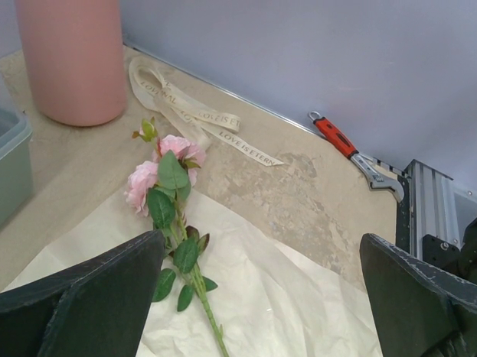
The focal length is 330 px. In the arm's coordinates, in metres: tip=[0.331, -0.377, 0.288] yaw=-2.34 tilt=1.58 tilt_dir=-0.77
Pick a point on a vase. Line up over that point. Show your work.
Vase: pixel (69, 28)
Where the gripper would land: below the image
Error right in the image: about -0.215 m
Error up in the image: about 0.308 m
Image right, in the arm's axes = (cos(yaw), sin(yaw)) = (cos(-2.34), sin(-2.34)) = (-0.696, -0.718)
Image up, in the arm's axes = (-sin(yaw), cos(yaw)) = (0.718, -0.696)
Move = error right * image right + error up * image up = -0.215 * (-0.696, -0.718) + 0.308 * (0.718, -0.696) = (0.371, -0.060) m
Goal = tip + move = (0.331, -0.377) + (0.371, -0.060) = (0.702, -0.437) m
Distance to move = sqrt(0.371^2 + (-0.060)^2) = 0.376 m
Already lined up (within 0.02 m)? 0.376 >= 0.02, so no
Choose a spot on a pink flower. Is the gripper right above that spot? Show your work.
Pink flower: pixel (143, 179)
Where the gripper would land: below the image
Error right in the image: about -0.100 m
Error up in the image: about 0.193 m
Image right, in the arm's axes = (cos(yaw), sin(yaw)) = (cos(-2.34), sin(-2.34)) = (-0.696, -0.718)
Image up, in the arm's axes = (-sin(yaw), cos(yaw)) = (0.718, -0.696)
Move = error right * image right + error up * image up = -0.100 * (-0.696, -0.718) + 0.193 * (0.718, -0.696) = (0.208, -0.063) m
Goal = tip + move = (0.331, -0.377) + (0.208, -0.063) = (0.539, -0.440) m
Distance to move = sqrt(0.208^2 + (-0.063)^2) = 0.217 m
Lined up (within 0.02 m)? 0.217 >= 0.02, so no
